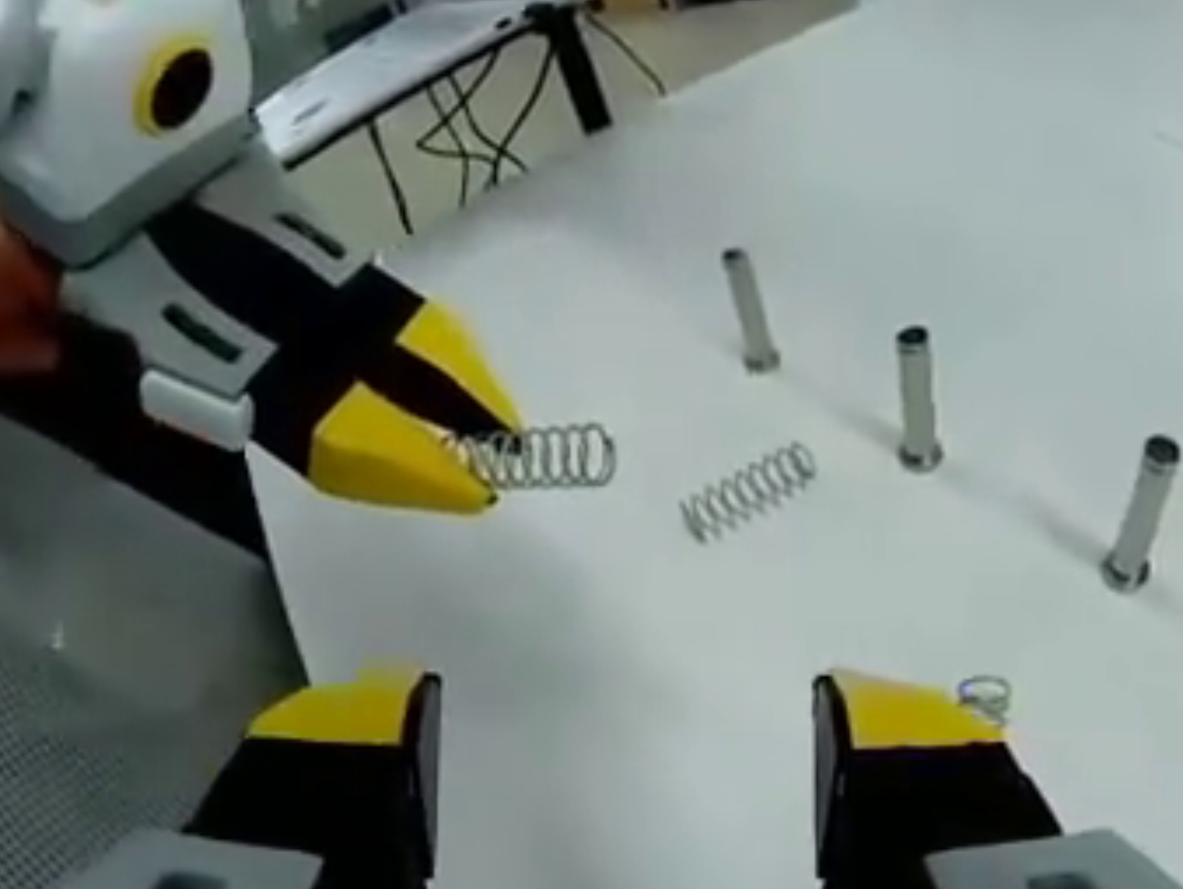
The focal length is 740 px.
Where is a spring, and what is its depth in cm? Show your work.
Pixel: (771, 477)
Endpoints: (686, 526), (815, 456)
Apparent size = √((815 − 686)² + (526 − 456)²) = 147 px
Physical size ≈ 5.8 cm
Depth = focal length × physical size / apparent size = 740 × 5.8 / 147 = 29.2 cm
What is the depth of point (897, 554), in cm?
23.4
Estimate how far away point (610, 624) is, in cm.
25.2
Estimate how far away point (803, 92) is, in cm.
61.0
